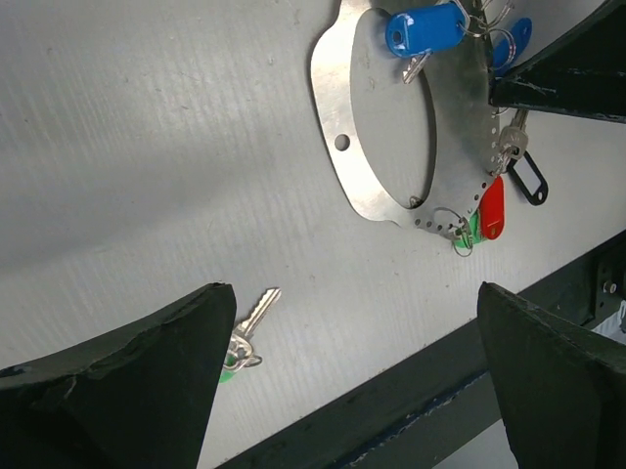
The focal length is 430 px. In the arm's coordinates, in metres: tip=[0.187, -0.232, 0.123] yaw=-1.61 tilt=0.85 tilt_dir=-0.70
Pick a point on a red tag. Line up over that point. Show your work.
Red tag: pixel (491, 205)
Going straight down, the gripper lands at: (248, 236)
Offset right in the image ≈ 0.171 m
Offset up in the image ≈ 0.004 m
Image right, in the arm's axes = (cos(yaw), sin(yaw)) = (cos(-1.61), sin(-1.61)) = (-0.039, -0.999)
Image up, in the arm's axes = (-sin(yaw), cos(yaw)) = (0.999, -0.039)
Move = offset right × image right + offset up × image up = 0.171 × (-0.039, -0.999) + 0.004 × (0.999, -0.039) = (-0.003, -0.171) m
Goal = tip + move = (0.187, -0.232) + (-0.003, -0.171) = (0.184, -0.403) m
Distance to move = √((-0.003)² + (-0.171)²) = 0.171 m
Already lined up (within 0.02 m)? 0.171 ≥ 0.02, so no
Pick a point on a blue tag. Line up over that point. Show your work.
Blue tag: pixel (425, 29)
Going straight down, the gripper lands at: (248, 236)
Offset right in the image ≈ 0.095 m
Offset up in the image ≈ 0.110 m
Image right, in the arm's axes = (cos(yaw), sin(yaw)) = (cos(-1.61), sin(-1.61)) = (-0.039, -0.999)
Image up, in the arm's axes = (-sin(yaw), cos(yaw)) = (0.999, -0.039)
Move = offset right × image right + offset up × image up = 0.095 × (-0.039, -0.999) + 0.110 × (0.999, -0.039) = (0.106, -0.099) m
Goal = tip + move = (0.187, -0.232) + (0.106, -0.099) = (0.293, -0.331) m
Distance to move = √(0.106² + (-0.099)²) = 0.145 m
Already lined up (within 0.02 m)? 0.145 ≥ 0.02, so no
